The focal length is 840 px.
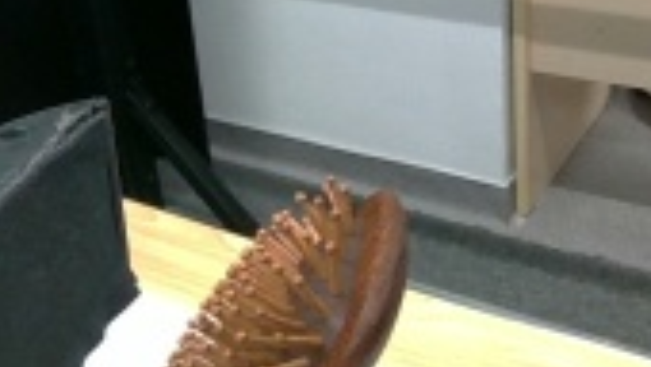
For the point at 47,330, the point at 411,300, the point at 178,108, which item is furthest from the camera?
the point at 178,108

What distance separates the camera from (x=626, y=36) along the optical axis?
1.378m

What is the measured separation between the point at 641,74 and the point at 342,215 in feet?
4.238

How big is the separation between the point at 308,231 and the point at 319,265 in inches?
0.76

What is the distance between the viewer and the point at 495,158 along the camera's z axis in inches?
63.79

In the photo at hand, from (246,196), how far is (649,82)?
905 mm

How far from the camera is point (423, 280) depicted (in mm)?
1571

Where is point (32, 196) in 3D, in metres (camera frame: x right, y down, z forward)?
(-0.027, 0.001, 0.082)

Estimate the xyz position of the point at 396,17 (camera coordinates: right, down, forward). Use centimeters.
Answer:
(13.9, -32.3, 158.6)

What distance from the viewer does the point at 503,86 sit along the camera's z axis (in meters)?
1.526

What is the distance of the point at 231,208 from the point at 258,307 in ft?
4.591

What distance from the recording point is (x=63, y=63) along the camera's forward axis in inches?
67.31

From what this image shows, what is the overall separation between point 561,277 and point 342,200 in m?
1.338

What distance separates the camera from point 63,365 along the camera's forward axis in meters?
0.089

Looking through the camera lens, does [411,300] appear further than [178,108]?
No

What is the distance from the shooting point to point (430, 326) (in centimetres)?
53.3

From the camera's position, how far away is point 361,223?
24.8 cm

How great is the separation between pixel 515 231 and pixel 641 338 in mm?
364

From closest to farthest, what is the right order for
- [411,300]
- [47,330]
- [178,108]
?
[47,330], [411,300], [178,108]

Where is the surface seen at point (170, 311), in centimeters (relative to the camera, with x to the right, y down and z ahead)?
(-9.3, 7.8, 54.9)

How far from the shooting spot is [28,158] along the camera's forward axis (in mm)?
84
